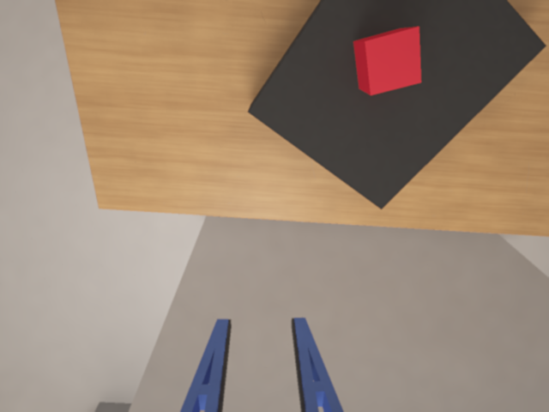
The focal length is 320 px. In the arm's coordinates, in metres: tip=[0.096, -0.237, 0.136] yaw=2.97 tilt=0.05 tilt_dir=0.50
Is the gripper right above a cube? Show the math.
Cube: at (389, 60)
Where the gripper would land: (270, 144)
Gap right in the image ≈ 0.079 m
Gap up in the image ≈ 0.081 m
Image right, in the arm's axes = (cos(yaw), sin(yaw)) = (cos(2.97), sin(2.97)) = (-0.985, 0.171)
Image up, in the arm's axes = (-sin(yaw), cos(yaw)) = (-0.171, -0.985)
Move = gap right · image right + gap up · image up = 0.079 · (-0.985, 0.171) + 0.081 · (-0.171, -0.985) = (-0.092, -0.066) m
New position = tip + move = (0.096, -0.237) + (-0.092, -0.066) = (0.004, -0.303) m
Distance to move = √((-0.092)² + (-0.066)²) = 0.113 m
Lined up (within 0.02 m)? 0.113 ≥ 0.02, so no
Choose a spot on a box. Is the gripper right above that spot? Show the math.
Box: at (400, 118)
Where the gripper would land: (270, 144)
Gap right in the image ≈ 0.108 m
Gap up in the image ≈ 0.036 m
Image right, in the arm's axes = (cos(yaw), sin(yaw)) = (cos(2.97), sin(2.97)) = (-0.985, 0.171)
Image up, in the arm's axes = (-sin(yaw), cos(yaw)) = (-0.171, -0.985)
Move = gap right · image right + gap up · image up = 0.108 · (-0.985, 0.171) + 0.036 · (-0.171, -0.985) = (-0.113, -0.017) m
New position = tip + move = (0.096, -0.237) + (-0.113, -0.017) = (-0.017, -0.254) m
Distance to move = √((-0.113)² + (-0.017)²) = 0.114 m
Lined up (within 0.02 m)? 0.114 ≥ 0.02, so no
